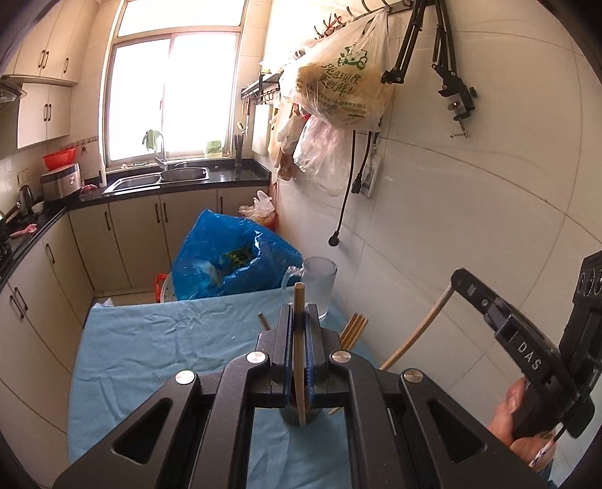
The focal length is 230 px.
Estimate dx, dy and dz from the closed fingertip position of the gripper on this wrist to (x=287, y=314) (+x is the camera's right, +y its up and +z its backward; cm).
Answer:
(-0.5, 0.4, 2.1)

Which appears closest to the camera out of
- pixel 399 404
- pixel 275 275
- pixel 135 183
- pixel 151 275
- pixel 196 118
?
pixel 399 404

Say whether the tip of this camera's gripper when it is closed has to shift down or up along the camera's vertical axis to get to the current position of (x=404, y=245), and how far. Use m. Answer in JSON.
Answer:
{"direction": "up", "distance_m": 0.049}

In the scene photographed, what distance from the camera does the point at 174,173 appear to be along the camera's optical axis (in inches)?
51.73

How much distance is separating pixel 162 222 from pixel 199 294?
82.3 cm

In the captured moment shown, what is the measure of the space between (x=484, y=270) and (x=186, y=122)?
205.6cm

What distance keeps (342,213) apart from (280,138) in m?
0.420

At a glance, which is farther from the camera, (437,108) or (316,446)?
(437,108)

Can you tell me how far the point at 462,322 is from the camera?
36.5cm

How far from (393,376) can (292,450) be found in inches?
14.40

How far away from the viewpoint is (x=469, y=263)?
0.351 metres

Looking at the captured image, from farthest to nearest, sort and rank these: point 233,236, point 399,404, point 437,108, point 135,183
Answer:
point 135,183 → point 233,236 → point 437,108 → point 399,404

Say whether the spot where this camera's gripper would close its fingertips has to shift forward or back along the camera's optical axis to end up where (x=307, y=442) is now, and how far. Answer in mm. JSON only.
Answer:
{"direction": "forward", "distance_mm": 170}

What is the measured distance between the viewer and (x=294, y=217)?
112.5cm

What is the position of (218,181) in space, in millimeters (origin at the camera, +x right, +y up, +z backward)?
(-496, 428, -1315)

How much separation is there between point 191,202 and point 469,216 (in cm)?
139.3

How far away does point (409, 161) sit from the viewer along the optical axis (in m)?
0.456

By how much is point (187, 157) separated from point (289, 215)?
1.174 meters

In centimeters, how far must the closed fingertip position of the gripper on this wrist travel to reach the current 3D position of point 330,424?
35.5

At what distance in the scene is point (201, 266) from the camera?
0.765 meters

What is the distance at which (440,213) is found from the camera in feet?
1.330

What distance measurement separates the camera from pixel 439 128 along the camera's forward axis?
1.171 ft

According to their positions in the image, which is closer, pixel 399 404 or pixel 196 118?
pixel 399 404

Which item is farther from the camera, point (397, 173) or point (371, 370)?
point (397, 173)

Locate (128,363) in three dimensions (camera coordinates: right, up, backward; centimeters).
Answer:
(-37.1, -24.4, -35.5)

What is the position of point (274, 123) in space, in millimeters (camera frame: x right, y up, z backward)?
(-129, 680, -1093)

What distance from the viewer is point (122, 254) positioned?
4.075ft
